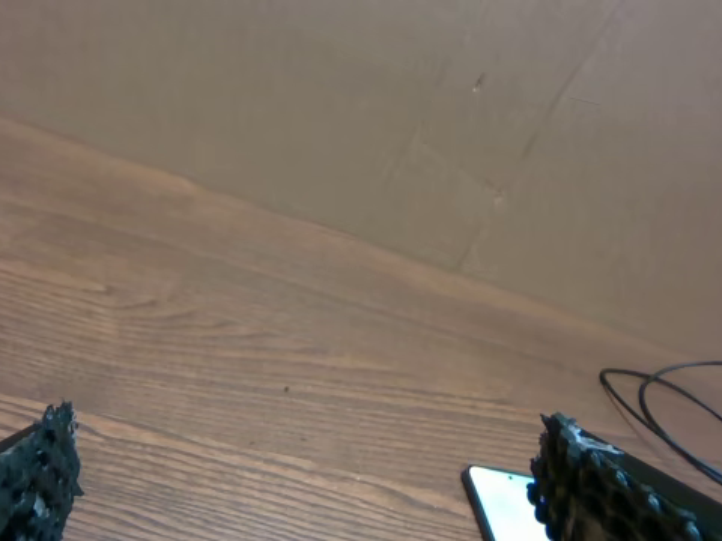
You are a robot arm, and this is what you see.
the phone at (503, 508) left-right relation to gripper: Right
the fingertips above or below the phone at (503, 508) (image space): Above
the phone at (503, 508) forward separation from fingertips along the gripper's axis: 153mm
